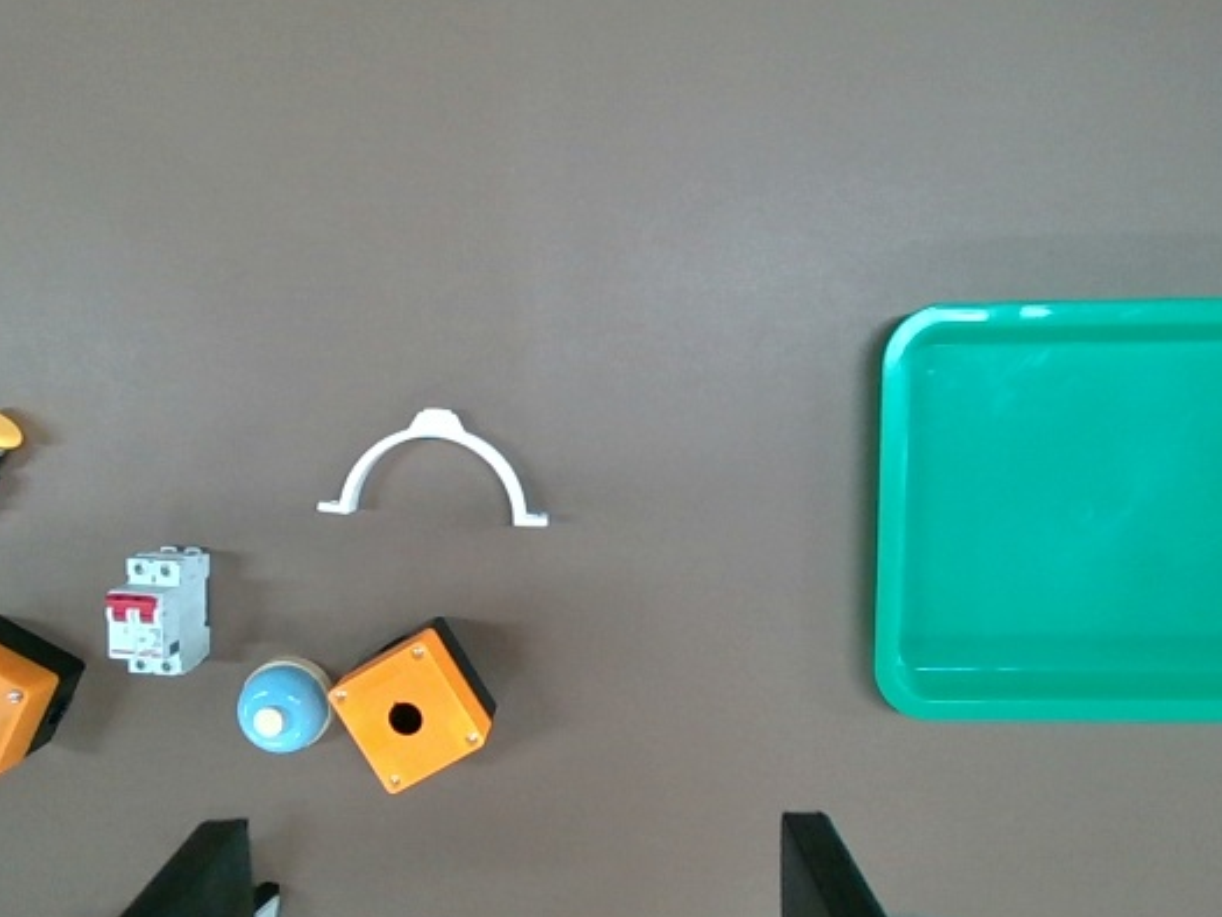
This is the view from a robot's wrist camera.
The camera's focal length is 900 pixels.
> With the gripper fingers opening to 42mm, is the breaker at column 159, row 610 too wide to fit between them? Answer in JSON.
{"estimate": true}
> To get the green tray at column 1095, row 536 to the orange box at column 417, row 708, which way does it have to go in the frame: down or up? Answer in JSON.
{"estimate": "down"}
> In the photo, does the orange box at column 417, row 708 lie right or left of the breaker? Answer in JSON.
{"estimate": "right"}
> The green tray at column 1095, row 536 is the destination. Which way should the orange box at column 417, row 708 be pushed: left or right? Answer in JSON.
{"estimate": "right"}
